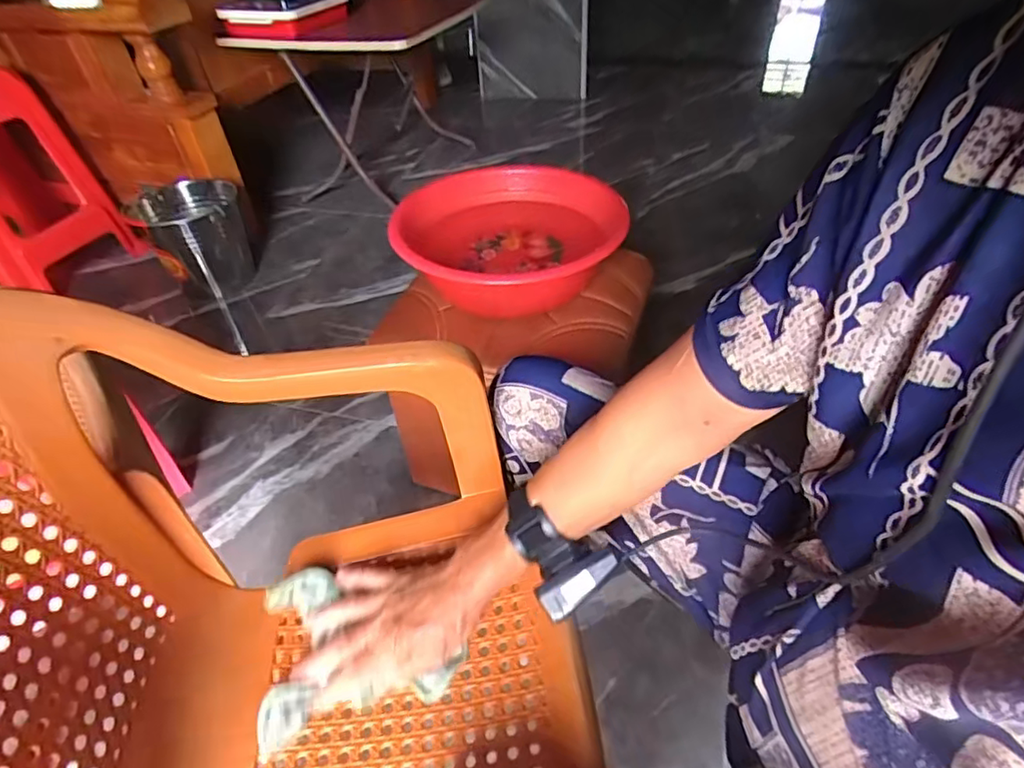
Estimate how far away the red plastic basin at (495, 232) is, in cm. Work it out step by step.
Endpoints: (388, 232), (628, 232)
Actual span ≈ 32.9 cm
Apparent span = 628 − 388 = 240 px
Focal length ≈ 590 px
Depth = focal length × actual span / apparent span = 590 × 32.9 / 240 = 80.9 cm
